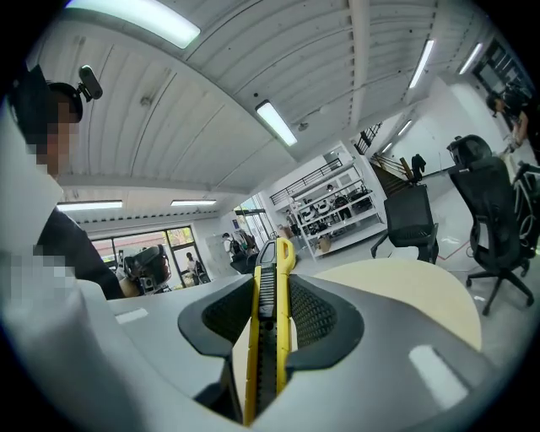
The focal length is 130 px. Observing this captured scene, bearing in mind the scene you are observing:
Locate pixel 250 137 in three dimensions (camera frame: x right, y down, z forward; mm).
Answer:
(-396, -1385, 2110)

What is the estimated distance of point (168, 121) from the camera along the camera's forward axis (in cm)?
111.0

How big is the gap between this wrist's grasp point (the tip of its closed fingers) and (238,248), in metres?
4.371

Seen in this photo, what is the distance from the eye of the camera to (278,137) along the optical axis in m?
2.256

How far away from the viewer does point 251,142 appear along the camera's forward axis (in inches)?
88.66

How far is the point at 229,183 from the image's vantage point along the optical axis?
3.441 meters

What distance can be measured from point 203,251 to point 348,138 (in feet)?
18.519

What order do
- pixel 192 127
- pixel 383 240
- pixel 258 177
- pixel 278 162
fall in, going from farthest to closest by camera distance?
pixel 258 177, pixel 278 162, pixel 192 127, pixel 383 240

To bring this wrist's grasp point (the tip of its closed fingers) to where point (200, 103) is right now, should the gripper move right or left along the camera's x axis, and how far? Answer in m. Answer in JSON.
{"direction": "left", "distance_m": 0.858}

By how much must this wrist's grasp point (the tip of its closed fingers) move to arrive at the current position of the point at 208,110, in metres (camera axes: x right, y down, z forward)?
(-0.806, -1.381, 1.172)

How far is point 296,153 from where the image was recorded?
135.21 inches

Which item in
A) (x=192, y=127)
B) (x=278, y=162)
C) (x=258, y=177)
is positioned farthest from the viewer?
(x=258, y=177)

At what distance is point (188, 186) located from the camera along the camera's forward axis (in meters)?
2.480

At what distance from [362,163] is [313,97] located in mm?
1927

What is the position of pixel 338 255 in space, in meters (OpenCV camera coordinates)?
(1.597, 1.014, 2.750)

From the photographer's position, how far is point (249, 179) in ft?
12.291

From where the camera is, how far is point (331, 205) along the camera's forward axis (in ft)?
9.887

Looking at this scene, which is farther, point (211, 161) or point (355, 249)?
point (355, 249)

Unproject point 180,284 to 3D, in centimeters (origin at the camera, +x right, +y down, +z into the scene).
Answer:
(-284.9, 224.1, 313.9)

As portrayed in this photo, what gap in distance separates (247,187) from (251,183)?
26.8 cm

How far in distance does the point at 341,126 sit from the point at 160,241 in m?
6.246

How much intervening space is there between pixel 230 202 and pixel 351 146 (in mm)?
4405

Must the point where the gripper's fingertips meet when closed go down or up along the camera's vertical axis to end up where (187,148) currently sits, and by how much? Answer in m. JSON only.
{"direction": "up", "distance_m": 1.080}

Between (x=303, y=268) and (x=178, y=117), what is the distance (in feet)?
12.275

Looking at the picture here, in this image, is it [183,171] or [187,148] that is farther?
[183,171]

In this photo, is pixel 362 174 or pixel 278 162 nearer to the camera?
pixel 362 174

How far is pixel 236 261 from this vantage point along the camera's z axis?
287.7 centimetres
